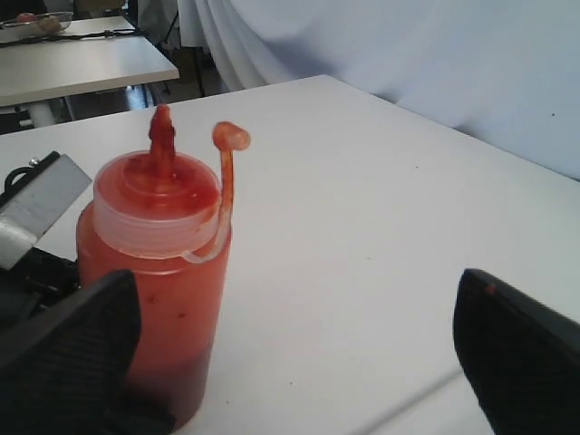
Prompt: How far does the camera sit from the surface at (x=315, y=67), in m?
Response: I'd say 1.039 meters.

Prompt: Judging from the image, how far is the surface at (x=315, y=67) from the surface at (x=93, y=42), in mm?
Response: Best guess: 948 millimeters.

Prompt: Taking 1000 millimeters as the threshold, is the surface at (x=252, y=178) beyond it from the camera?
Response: No.

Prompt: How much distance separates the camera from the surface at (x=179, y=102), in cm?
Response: It's roughly 86.8 centimeters from the lens.

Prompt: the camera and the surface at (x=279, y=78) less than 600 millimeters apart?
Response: No.

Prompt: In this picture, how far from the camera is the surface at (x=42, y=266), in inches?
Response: Somewhere near 9.5 inches.

